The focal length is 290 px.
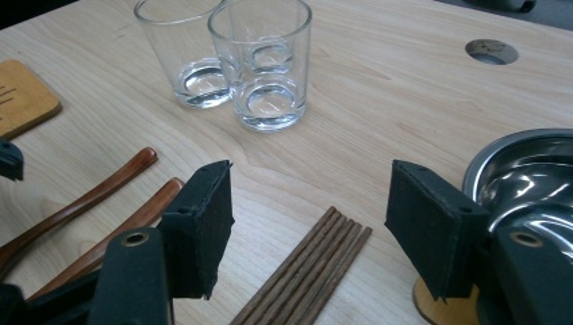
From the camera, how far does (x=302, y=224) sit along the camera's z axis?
195 millimetres

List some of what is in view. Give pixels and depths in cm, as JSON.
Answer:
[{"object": "round wooden coaster", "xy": [429, 306], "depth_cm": 15.6}, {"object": "steel bowl", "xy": [534, 176], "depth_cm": 17.3}]

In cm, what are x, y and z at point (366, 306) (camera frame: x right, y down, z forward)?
(4.5, 8.0, 16.1)

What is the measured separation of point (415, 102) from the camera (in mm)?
263

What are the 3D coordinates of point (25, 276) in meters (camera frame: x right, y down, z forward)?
(-0.163, 0.072, 0.183)

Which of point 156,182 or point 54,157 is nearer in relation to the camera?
point 156,182

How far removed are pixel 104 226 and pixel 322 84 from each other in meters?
0.22

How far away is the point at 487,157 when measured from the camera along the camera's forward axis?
0.16 m

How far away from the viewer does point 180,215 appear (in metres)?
0.07

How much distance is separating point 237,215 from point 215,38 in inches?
4.72

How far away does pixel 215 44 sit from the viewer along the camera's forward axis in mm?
200

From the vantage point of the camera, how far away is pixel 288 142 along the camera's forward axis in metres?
0.24

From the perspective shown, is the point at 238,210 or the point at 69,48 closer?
the point at 238,210

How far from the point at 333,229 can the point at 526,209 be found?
11.5 centimetres

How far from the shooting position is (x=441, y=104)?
259mm

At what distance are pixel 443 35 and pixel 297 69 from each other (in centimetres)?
21.9

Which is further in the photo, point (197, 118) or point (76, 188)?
point (197, 118)

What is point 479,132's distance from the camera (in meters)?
0.24
